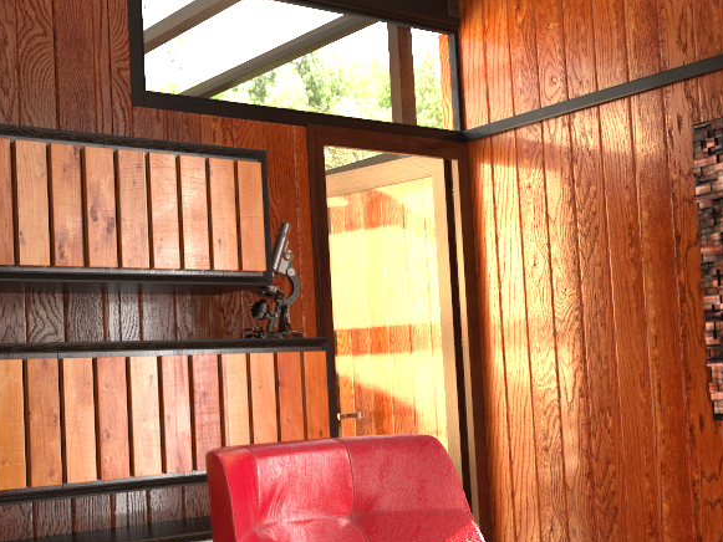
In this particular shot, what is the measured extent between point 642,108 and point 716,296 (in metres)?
0.66

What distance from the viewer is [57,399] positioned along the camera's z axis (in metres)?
2.65

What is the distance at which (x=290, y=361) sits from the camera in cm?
312

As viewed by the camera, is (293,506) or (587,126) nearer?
(293,506)

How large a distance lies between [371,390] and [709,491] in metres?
1.40

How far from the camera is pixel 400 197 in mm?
4289

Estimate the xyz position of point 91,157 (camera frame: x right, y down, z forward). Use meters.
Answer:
(-0.69, -0.29, 2.79)

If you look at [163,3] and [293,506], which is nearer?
[293,506]

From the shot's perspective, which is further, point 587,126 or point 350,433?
point 350,433

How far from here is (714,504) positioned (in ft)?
11.0

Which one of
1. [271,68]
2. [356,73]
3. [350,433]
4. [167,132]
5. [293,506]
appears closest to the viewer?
[293,506]

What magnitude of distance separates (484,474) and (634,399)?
69cm

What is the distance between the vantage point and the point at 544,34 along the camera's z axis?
3.89 meters

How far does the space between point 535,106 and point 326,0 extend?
0.81m

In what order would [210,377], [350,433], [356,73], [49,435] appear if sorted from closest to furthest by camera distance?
[49,435] < [210,377] < [356,73] < [350,433]

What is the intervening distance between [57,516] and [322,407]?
0.81m

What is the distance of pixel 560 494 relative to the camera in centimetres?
378

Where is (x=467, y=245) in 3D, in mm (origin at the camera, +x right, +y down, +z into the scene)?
(381, -91, 4086)

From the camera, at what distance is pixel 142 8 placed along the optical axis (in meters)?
3.32

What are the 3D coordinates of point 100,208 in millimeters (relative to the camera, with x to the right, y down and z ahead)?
(-668, -162, 2785)

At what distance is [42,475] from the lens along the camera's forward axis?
2601 millimetres

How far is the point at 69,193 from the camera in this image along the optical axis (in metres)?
2.73

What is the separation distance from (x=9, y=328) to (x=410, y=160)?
1.84 m
